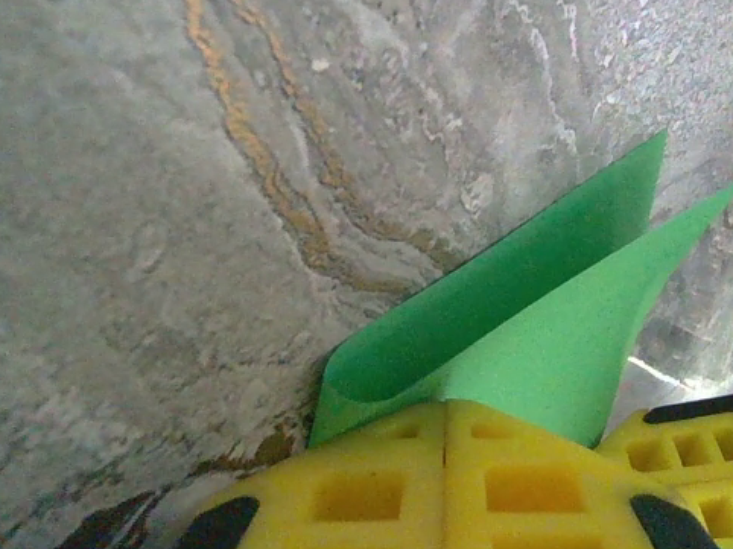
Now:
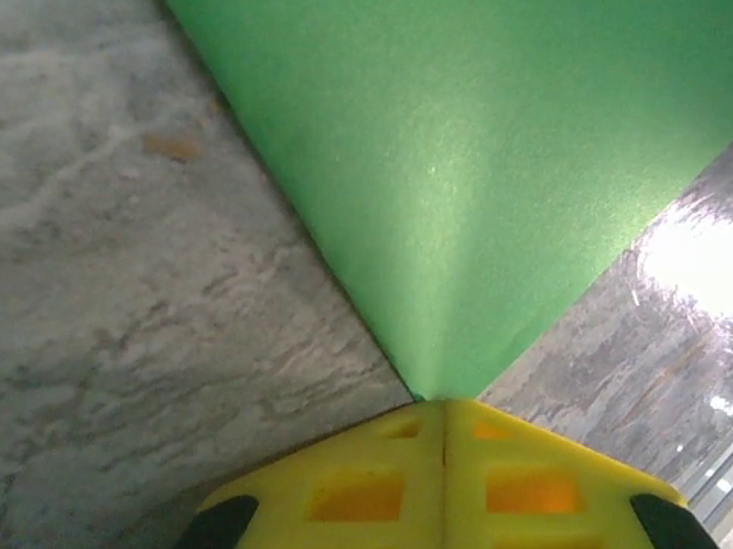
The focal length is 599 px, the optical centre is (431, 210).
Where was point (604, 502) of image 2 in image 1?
on the gripper
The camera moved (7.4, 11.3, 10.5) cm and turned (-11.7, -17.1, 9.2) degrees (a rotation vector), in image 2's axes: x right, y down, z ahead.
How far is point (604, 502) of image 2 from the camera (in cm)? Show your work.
Same point in image 1: it moves with the camera, so can't triangulate
Depth by eye ~ 6.2 cm
